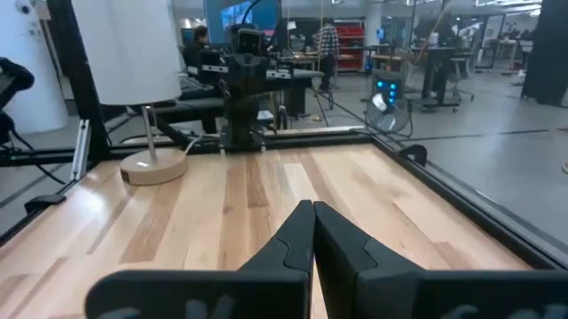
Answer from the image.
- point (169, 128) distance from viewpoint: 0.72 meters
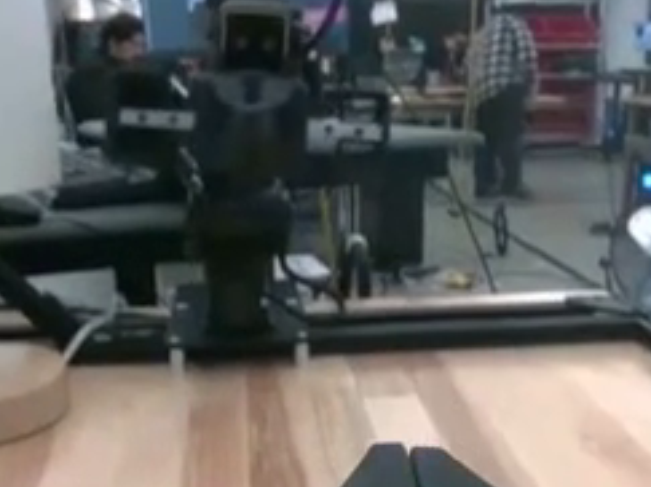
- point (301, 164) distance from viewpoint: 0.57 meters
